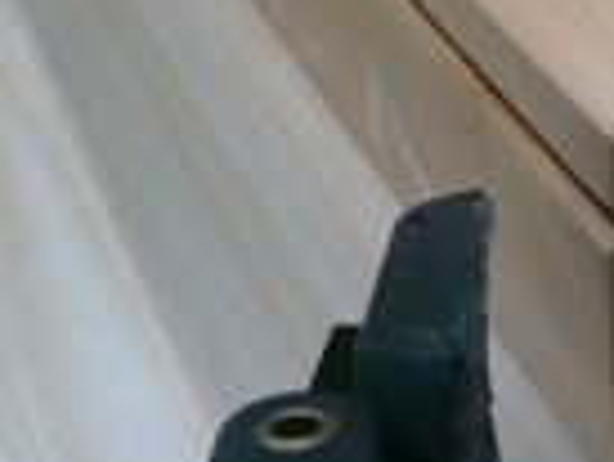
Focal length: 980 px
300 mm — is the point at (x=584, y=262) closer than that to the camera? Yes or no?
Yes
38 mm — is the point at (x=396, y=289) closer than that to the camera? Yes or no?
No
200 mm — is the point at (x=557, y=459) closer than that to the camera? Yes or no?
Yes
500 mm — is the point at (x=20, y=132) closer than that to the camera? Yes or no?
Yes
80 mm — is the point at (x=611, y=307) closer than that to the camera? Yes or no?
No
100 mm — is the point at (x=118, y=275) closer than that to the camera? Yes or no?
No
